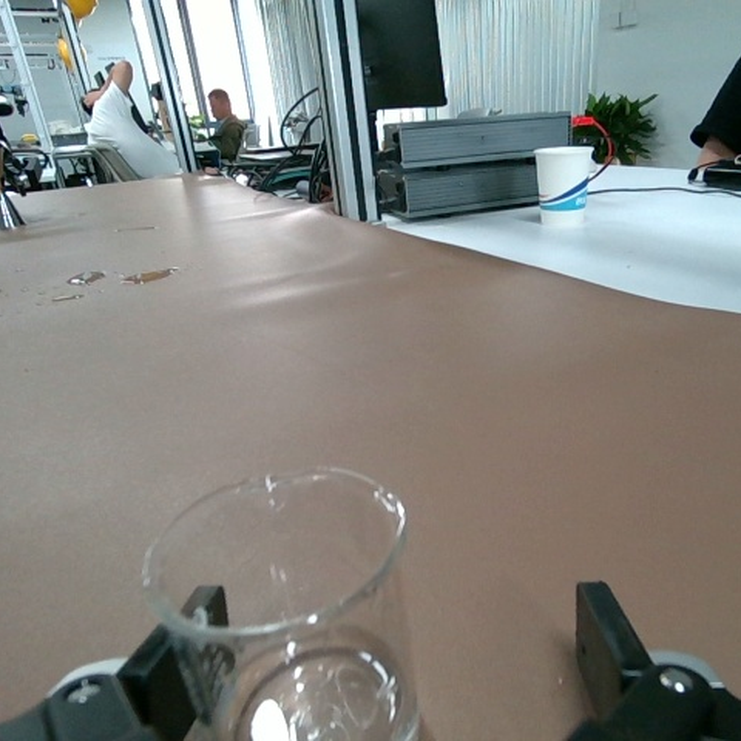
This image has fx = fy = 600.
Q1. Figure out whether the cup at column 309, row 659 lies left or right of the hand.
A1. left

